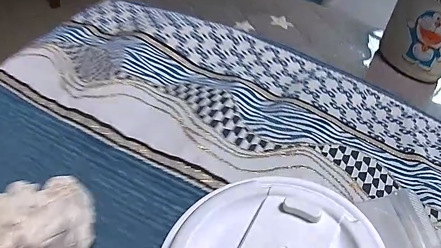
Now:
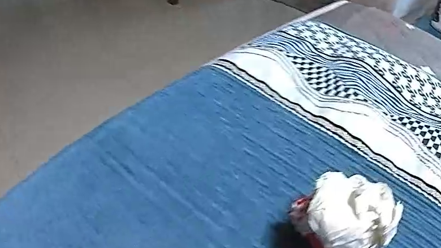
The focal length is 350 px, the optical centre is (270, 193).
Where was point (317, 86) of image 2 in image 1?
[83, 74]
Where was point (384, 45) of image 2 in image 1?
[191, 9]
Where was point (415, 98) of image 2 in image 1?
[206, 60]
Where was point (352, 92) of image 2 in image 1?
[117, 71]
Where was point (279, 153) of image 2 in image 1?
[16, 163]
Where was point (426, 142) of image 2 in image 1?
[199, 110]
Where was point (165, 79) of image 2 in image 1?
hidden
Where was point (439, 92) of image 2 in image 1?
[244, 47]
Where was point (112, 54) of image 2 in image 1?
out of view
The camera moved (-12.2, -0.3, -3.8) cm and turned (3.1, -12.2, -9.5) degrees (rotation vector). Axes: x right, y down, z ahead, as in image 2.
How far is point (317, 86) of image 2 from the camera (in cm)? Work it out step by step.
In image 1: (83, 74)
Lens distortion: too large to triangulate
Estimated depth ≈ 30.7 cm
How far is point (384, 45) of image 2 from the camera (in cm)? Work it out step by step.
In image 1: (191, 9)
Lens distortion: too large to triangulate
Estimated depth ≈ 40.2 cm
